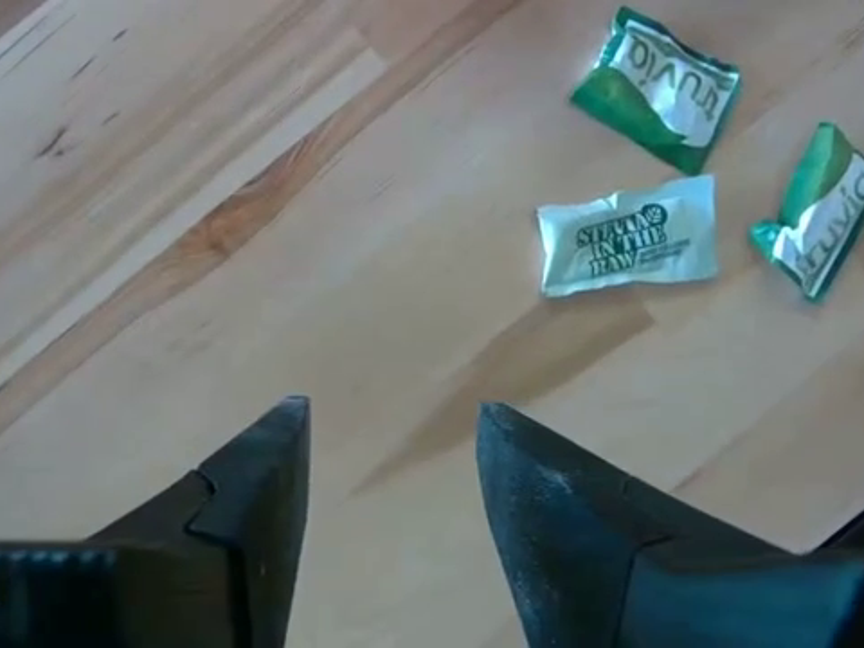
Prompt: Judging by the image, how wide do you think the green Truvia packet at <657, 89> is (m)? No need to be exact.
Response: 0.05 meters.

